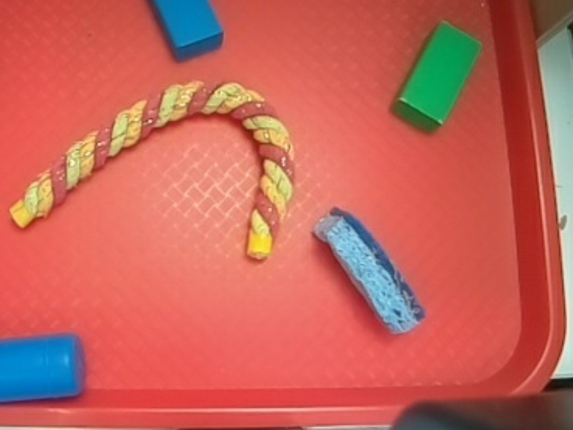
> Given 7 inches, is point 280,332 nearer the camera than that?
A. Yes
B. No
B.
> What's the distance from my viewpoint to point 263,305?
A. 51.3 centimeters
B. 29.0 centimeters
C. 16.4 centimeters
B.
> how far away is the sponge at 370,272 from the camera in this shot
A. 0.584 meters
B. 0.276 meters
B.
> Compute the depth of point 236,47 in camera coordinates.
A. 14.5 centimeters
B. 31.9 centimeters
B.
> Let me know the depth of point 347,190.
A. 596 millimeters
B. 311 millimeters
B.
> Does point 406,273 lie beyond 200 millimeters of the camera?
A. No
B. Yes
B.
